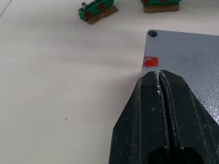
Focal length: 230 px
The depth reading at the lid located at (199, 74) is 14.1 cm.
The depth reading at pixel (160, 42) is 16.1 cm.
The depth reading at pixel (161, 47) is 15.9 cm.
